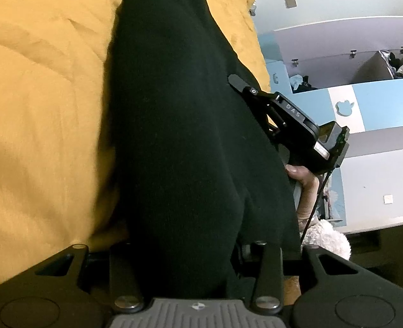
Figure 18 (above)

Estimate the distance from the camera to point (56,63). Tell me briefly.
The depth at point (56,63) is 0.11 metres.
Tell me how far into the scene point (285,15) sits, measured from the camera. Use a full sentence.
Relative to the camera, point (285,15) sits at a depth of 1.77 metres.
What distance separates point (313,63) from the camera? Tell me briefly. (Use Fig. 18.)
The range from the camera to point (313,63) is 1.82 metres.
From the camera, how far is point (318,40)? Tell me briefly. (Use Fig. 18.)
Point (318,40) is at a depth of 1.57 metres.
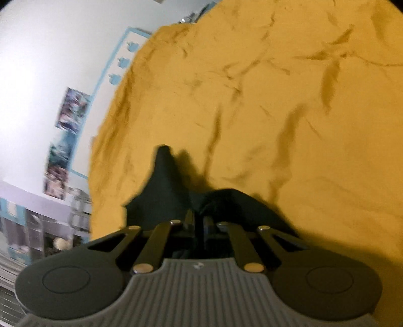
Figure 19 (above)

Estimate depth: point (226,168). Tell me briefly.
Point (226,168) sits 0.21 metres from the camera.
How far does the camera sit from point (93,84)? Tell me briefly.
The image puts point (93,84) at a depth of 1.41 metres.
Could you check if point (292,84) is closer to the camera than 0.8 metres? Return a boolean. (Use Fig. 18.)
false
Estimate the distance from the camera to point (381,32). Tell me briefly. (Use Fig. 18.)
Point (381,32) sits 1.29 metres from the camera.
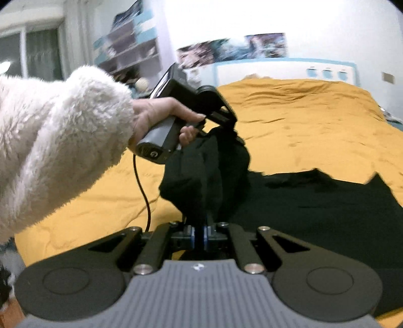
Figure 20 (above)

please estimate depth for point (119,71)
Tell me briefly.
The range from the camera to point (119,71) is 2.49 metres.
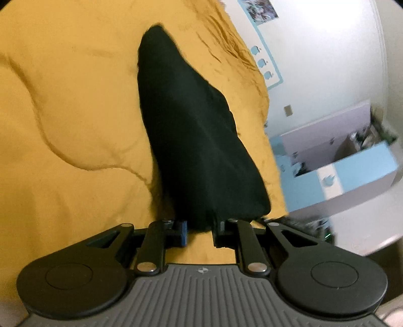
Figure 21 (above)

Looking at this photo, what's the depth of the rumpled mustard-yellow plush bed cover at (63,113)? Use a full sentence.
The rumpled mustard-yellow plush bed cover at (63,113) has a depth from the camera of 0.09 metres.
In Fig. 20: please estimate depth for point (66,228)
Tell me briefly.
Along the camera's viewing axis, point (66,228) is 0.34 metres out.
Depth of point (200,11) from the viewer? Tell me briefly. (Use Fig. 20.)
The camera sees point (200,11) at a depth of 1.67 metres.
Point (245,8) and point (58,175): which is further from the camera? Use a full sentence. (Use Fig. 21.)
Given point (245,8) and point (58,175), the farther one from the lens is point (245,8).
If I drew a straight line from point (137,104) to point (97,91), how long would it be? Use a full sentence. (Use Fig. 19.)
In the real scene, point (137,104) and point (97,91) are separated by 0.65 metres, point to point.
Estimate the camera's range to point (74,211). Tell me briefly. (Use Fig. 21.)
In camera coordinates, point (74,211) has a depth of 0.09 metres.
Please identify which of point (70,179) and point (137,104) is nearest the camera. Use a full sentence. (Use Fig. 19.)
Between point (70,179) and point (137,104), the one that comes first in depth is point (137,104).
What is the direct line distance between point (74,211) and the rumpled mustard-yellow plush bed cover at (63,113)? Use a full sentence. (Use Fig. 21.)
The estimated distance from the rumpled mustard-yellow plush bed cover at (63,113) to point (74,211) is 0.06 metres.
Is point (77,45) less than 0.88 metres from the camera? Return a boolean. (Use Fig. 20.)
false
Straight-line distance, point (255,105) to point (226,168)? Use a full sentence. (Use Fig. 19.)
A string stretched from point (255,105) to point (226,168) would measure 0.08 metres.
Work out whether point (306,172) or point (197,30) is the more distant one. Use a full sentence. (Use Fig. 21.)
When point (306,172) and point (197,30) are compared by camera distance, the farther is point (306,172).
